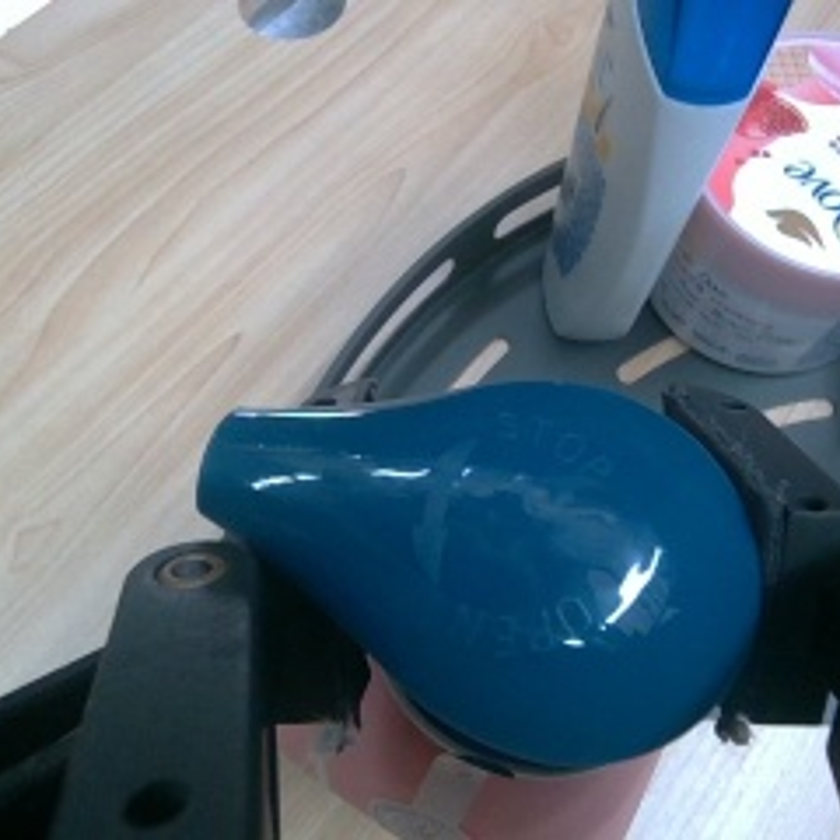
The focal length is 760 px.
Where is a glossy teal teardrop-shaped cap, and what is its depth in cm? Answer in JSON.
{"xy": [495, 568], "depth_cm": 7.3}
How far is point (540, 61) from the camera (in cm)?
34.1
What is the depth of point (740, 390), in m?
0.285
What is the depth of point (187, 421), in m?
0.277
